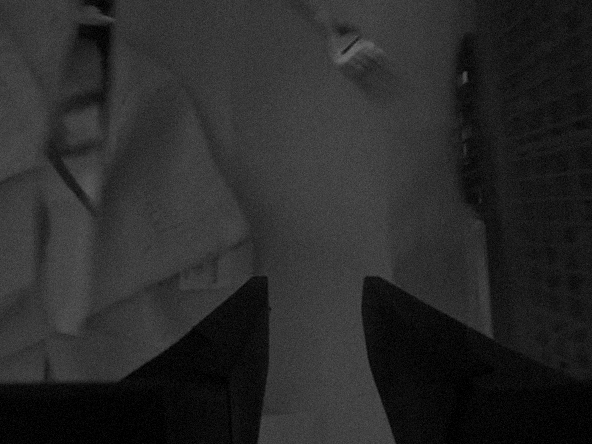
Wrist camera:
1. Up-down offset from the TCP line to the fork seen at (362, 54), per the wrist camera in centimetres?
6.6 up
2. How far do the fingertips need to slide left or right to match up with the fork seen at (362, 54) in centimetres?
4.1 to the right
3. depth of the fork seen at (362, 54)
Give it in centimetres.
25.1
